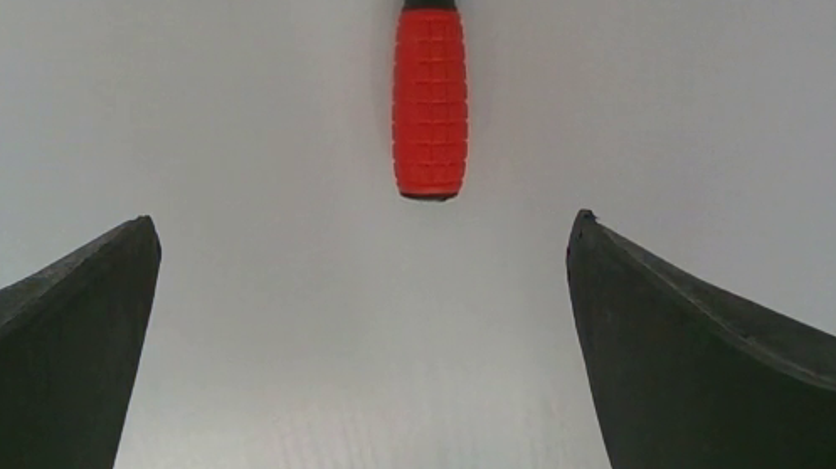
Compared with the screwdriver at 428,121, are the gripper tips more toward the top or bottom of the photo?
bottom
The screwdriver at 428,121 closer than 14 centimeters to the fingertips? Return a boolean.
true
